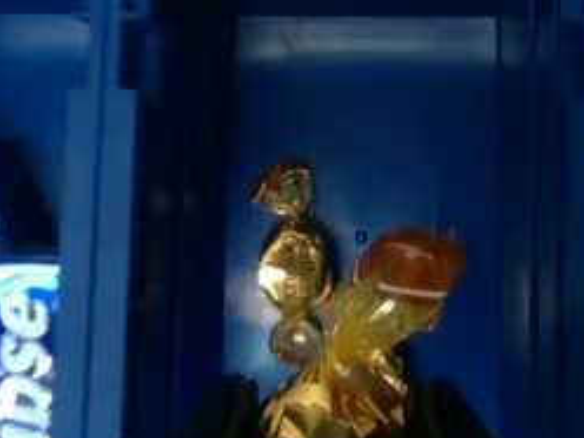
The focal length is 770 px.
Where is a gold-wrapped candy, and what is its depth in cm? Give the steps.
Pixel: (293, 257)
Edges: (285, 163), (298, 318)
Size in the image = √((298 − 285)² + (318 − 163)²) = 156 px
Actual size ≈ 4.5 cm
Depth = focal length × actual size / size in the image = 770 × 4.5 / 156 = 22.2 cm
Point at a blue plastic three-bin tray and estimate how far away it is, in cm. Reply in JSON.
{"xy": [189, 29], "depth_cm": 19.8}
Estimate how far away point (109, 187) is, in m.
0.156
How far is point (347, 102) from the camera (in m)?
0.235
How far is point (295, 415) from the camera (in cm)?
8.2
